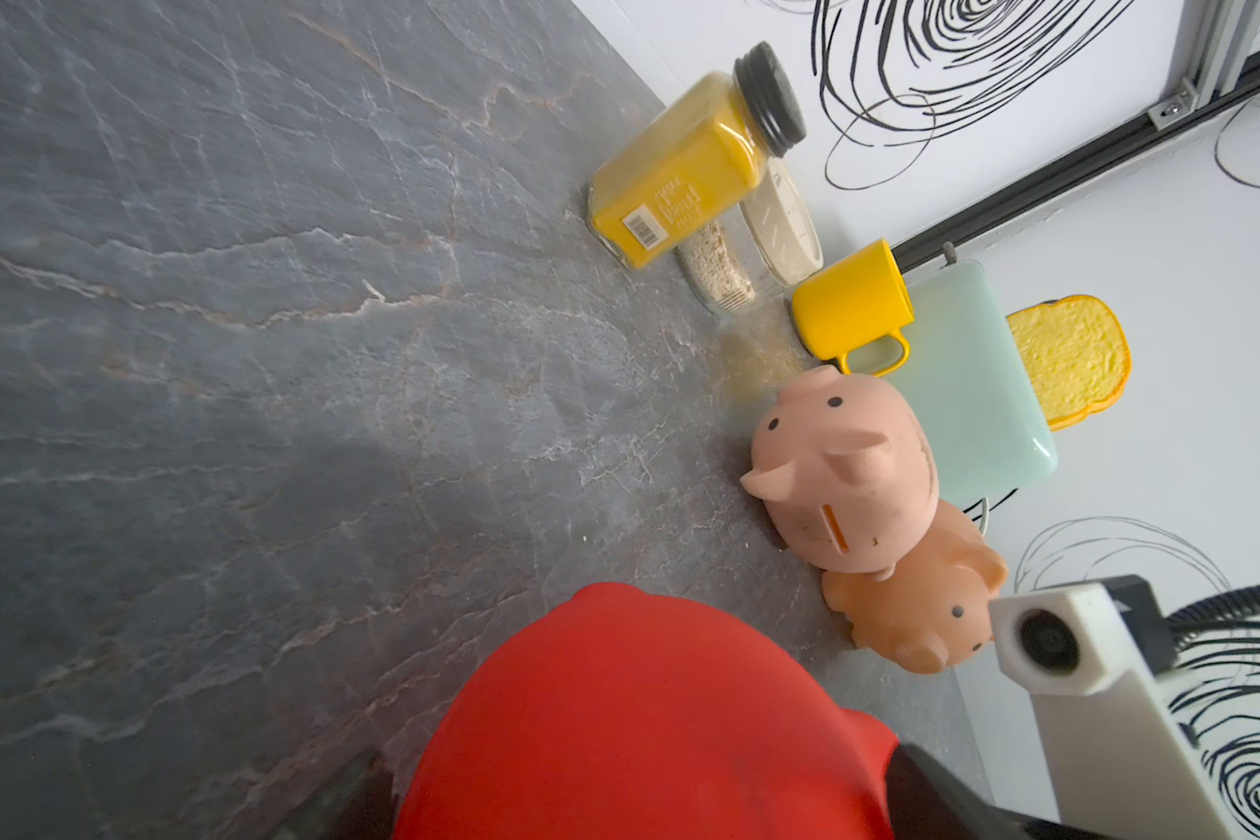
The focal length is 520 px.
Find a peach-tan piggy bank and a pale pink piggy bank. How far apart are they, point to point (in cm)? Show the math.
Peach-tan piggy bank: pixel (917, 617), depth ≈ 33.2 cm
Pale pink piggy bank: pixel (844, 483), depth ≈ 28.1 cm
Offset across the image ≈ 10.5 cm
Depth offset = 33.2 − 28.1 = 5.1 cm
Total distance = √(offset across the image² + depth offset²) = √(10.5² + 5.1²) = 11.7 cm
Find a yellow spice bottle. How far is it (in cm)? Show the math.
Location: (688, 168)
Edge pixels: (661, 115), (737, 202)
Size in the image = √((737 − 661)² + (202 − 115)²) = 116 px
Physical size ≈ 5.3 cm
Distance from the camera = focal length × physical size / size in the image = 520 × 5.3 / 116 = 23.8 cm
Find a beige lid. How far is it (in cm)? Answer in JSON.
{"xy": [776, 214], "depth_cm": 31.2}
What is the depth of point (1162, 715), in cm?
16.1
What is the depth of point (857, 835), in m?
0.085
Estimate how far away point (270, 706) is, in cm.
11.3
